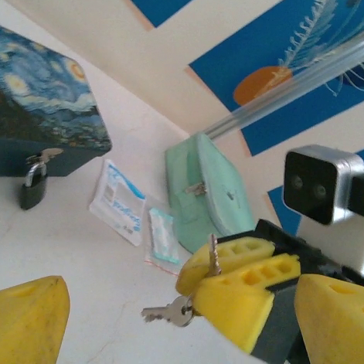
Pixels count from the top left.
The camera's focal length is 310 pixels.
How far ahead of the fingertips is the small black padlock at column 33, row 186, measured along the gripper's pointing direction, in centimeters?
around 19.6 centimeters

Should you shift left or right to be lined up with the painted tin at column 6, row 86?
left

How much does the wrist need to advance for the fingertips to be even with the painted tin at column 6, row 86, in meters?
around 0.198 meters

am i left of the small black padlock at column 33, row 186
no

